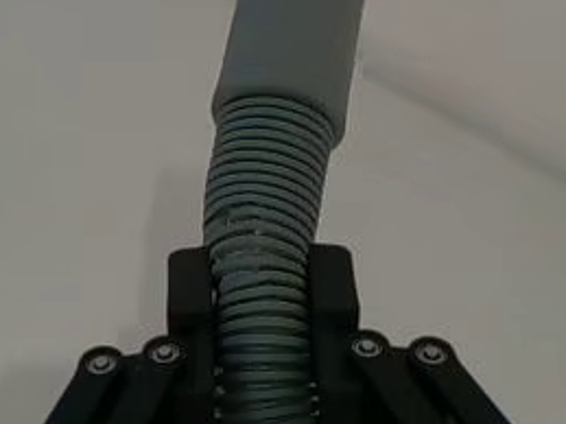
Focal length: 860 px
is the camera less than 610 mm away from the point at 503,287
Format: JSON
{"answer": true}

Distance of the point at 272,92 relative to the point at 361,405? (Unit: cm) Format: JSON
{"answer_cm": 6.4}

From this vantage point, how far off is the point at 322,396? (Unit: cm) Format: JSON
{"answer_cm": 15.2}

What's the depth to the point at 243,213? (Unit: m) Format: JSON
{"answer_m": 0.170}

